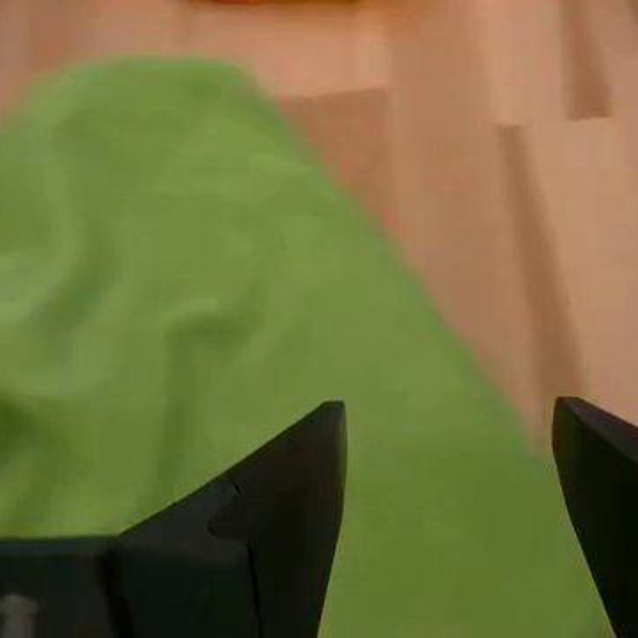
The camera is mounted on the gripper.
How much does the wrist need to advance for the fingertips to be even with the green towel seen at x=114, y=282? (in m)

About 0.114 m along the axis.

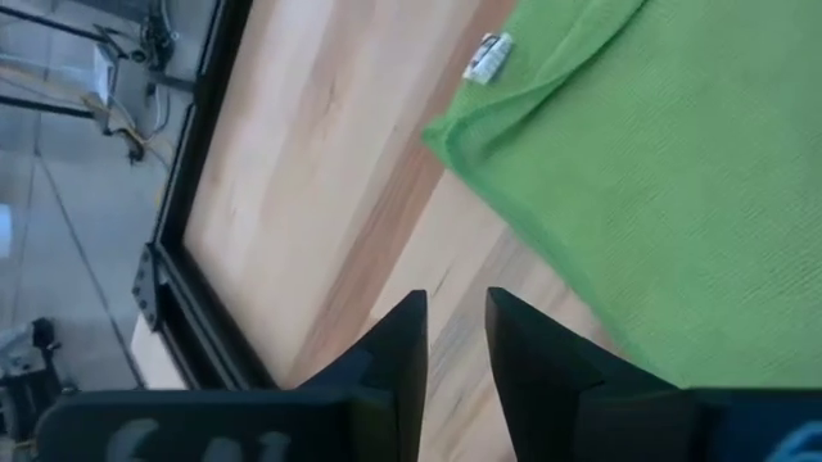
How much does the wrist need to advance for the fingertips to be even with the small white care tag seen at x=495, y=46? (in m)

About 0.110 m along the axis.

